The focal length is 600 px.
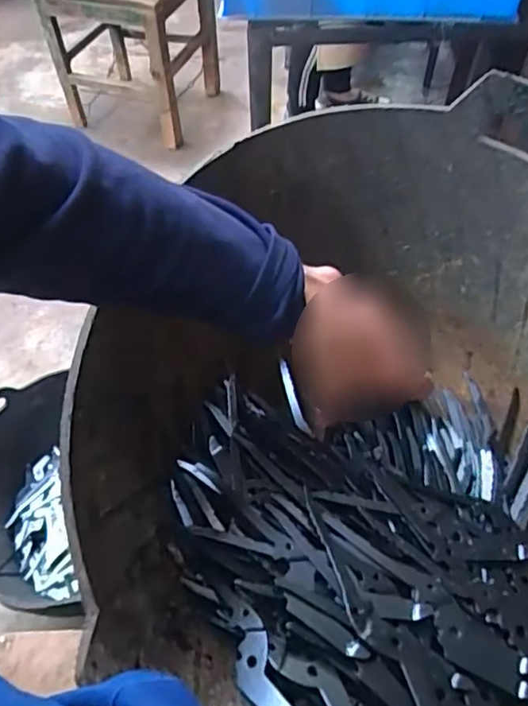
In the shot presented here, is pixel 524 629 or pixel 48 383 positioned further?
pixel 48 383

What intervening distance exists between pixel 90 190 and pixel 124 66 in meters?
2.41

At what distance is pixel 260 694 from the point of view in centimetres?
35.9

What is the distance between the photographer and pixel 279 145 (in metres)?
0.44

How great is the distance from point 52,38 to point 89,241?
2042 millimetres

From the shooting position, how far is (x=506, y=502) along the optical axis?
1.583 feet

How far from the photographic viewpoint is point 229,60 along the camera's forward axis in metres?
2.21

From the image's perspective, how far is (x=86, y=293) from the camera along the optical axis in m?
0.32

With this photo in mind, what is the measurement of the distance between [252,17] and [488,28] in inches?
16.01

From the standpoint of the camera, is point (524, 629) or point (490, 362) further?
point (490, 362)

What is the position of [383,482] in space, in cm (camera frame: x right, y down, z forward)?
(8.7, 9.3, 45.8)

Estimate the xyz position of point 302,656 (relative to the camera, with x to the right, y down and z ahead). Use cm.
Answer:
(2.1, 17.5, 37.6)

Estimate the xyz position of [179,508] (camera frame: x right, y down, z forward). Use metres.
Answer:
(-0.062, 0.111, 0.447)

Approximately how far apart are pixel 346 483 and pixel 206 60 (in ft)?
5.95

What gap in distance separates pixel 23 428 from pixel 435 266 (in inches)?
34.26

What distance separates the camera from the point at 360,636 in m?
0.37

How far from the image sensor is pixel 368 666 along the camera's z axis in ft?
1.21

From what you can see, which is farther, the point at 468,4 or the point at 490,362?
the point at 468,4

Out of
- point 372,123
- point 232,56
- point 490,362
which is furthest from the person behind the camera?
point 232,56

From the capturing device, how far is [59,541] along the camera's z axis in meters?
1.12

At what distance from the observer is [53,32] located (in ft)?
6.21

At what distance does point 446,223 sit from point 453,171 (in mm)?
51

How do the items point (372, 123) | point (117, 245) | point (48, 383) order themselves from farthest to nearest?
point (48, 383)
point (372, 123)
point (117, 245)
